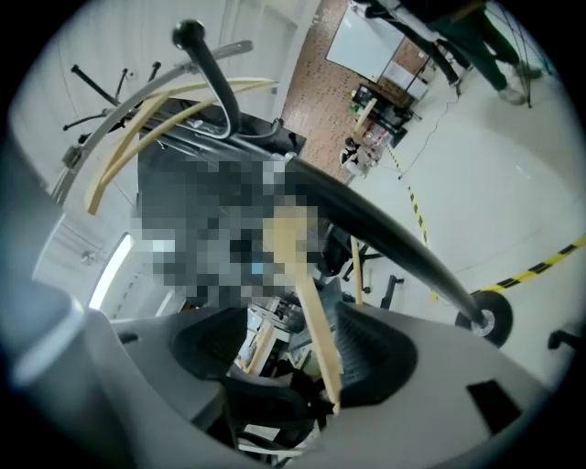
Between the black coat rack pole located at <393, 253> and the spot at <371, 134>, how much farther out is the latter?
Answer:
Depth difference is 207.2 centimetres.
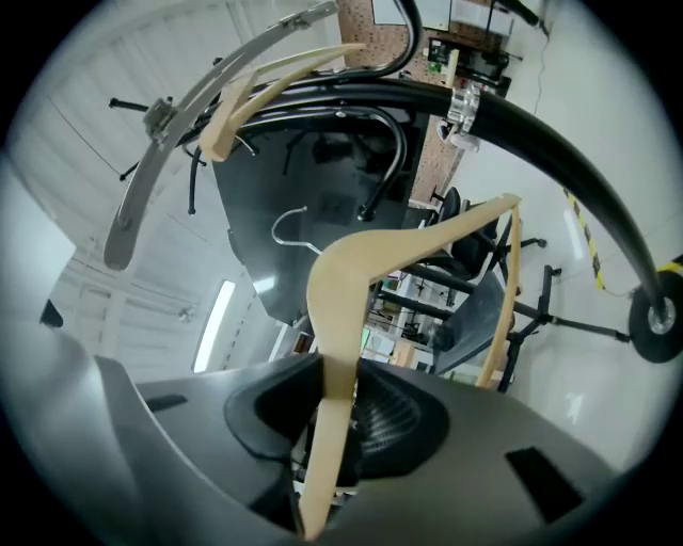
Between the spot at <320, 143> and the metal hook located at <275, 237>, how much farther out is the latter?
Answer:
Depth difference is 25.9 centimetres.
